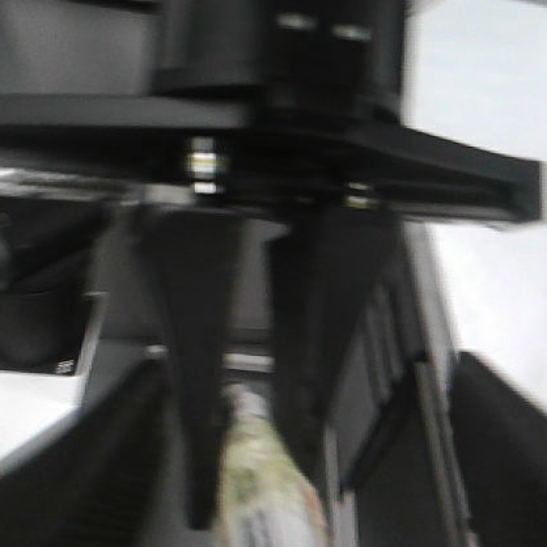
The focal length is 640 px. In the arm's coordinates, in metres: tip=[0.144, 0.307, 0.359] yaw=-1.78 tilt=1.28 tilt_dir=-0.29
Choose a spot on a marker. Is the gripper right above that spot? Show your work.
Marker: at (263, 491)
Where the gripper would land: (300, 447)
Gap right in the image ≈ -0.008 m
Gap up in the image ≈ -0.012 m
Image right, in the arm's axes = (cos(yaw), sin(yaw)) = (cos(-1.78), sin(-1.78)) = (-0.208, -0.978)
Image up, in the arm's axes = (-sin(yaw), cos(yaw)) = (0.978, -0.208)
Move = gap right × image right + gap up × image up = -0.008 × (-0.208, -0.978) + (-0.012) × (0.978, -0.208) = (-0.010, 0.010) m
Target = tip + move = (0.144, 0.307) + (-0.010, 0.010) = (0.134, 0.317) m
Length of the move = √((-0.010)² + 0.010²) = 0.014 m
Lined up (within 0.02 m)? 0.014 < 0.02, so yes
